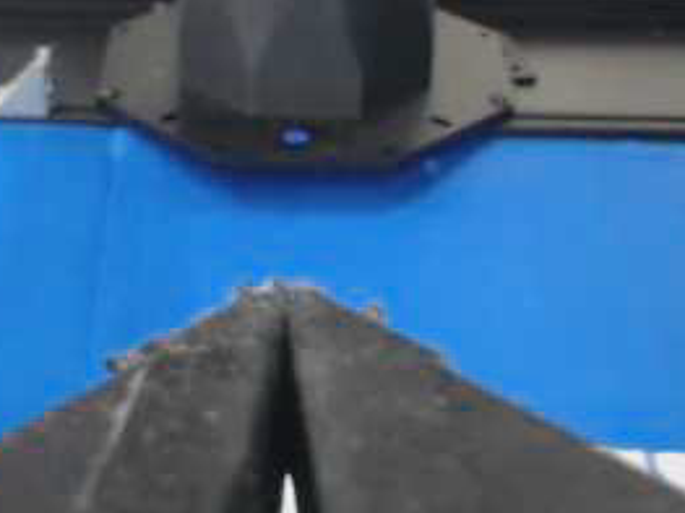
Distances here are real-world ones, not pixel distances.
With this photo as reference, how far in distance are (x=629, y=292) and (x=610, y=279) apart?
0.44 inches

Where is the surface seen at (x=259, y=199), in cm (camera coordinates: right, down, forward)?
(-3.7, -2.6, 75.8)

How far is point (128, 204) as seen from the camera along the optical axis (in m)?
0.751

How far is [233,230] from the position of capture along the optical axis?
73.3cm

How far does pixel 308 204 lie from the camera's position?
2.475 feet

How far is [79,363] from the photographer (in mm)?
644

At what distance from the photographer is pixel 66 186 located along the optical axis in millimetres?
765

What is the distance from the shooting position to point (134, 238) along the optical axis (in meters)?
0.727

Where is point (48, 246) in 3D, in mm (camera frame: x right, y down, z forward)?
(-126, -4, 719)

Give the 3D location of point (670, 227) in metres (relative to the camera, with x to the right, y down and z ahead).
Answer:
(0.143, -0.012, 0.743)

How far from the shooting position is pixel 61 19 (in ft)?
3.238

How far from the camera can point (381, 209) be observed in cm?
75.1

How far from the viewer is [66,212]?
744 mm
